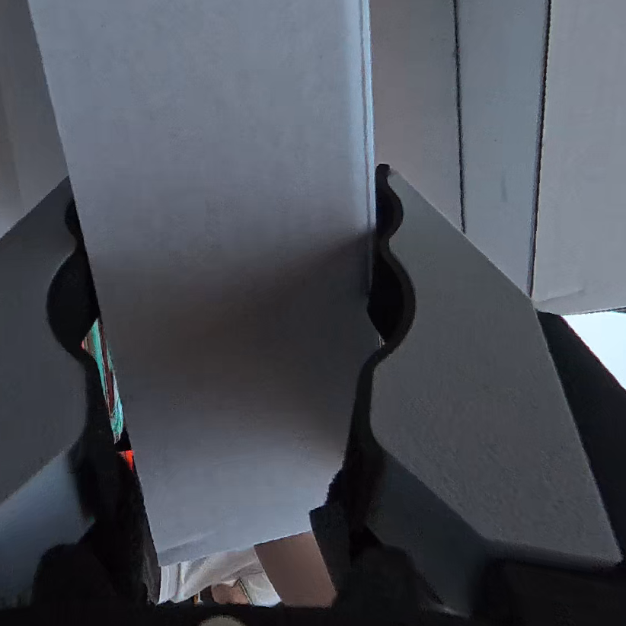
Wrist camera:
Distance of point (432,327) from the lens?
approximately 3.6in

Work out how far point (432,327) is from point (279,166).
approximately 1.4in

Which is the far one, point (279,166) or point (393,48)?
point (393,48)

